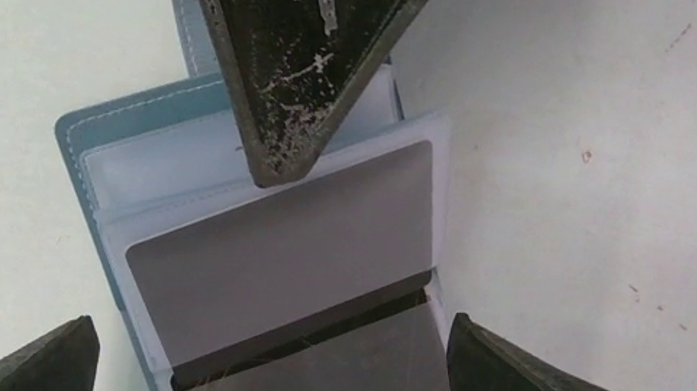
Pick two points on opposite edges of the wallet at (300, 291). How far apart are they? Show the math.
Physical size ≈ 9.8 cm
Edge pixels: (136, 351), (441, 240)
Size in pixels = √((441 - 136)² + (351 - 240)²) = 325 px
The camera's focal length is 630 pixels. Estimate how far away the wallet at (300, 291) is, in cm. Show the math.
Depth = focal length × physical size / size in pixels = 630 × 9.8 / 325 = 19.0 cm
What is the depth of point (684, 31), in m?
0.230
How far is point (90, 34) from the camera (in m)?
0.178
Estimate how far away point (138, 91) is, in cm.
18.3
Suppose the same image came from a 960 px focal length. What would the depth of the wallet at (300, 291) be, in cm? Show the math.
Depth = focal length × physical size / size in pixels = 960 × 9.8 / 325 = 28.9 cm
